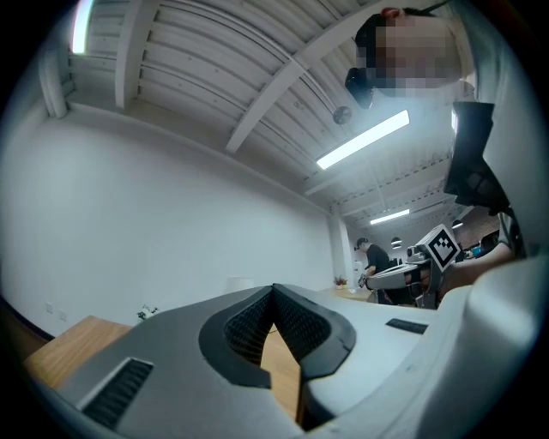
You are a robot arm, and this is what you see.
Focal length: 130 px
| pixel <346, 117> camera range (centimeters) | 75.4 |
| range to pixel <313, 320> (centimeters) | 6.1 |
| lens-to-pixel <215, 283> distance (centimeters) | 103.1 |
| depth of pixel <219, 196> (centimeters) | 127.9 |
